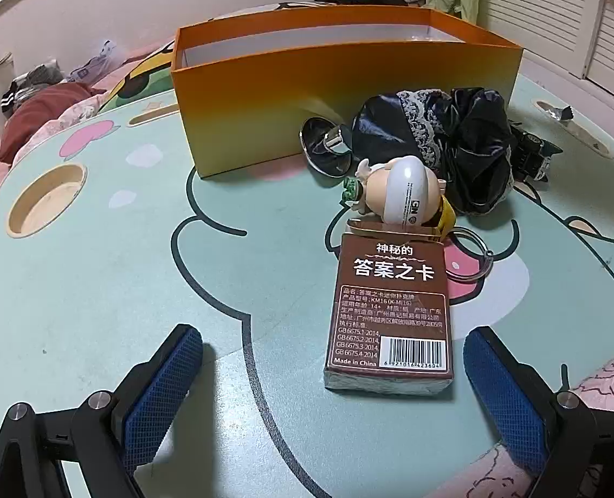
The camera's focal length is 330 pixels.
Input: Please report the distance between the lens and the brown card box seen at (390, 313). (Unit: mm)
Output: 104 millimeters.
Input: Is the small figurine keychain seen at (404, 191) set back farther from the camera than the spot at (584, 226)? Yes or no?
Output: No.
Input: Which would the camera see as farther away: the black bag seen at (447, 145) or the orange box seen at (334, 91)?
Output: The orange box.
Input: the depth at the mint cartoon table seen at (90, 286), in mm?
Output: 139 millimeters.
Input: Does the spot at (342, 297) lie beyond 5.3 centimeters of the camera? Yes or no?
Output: Yes.
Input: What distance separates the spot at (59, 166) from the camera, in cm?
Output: 21.1 centimeters.
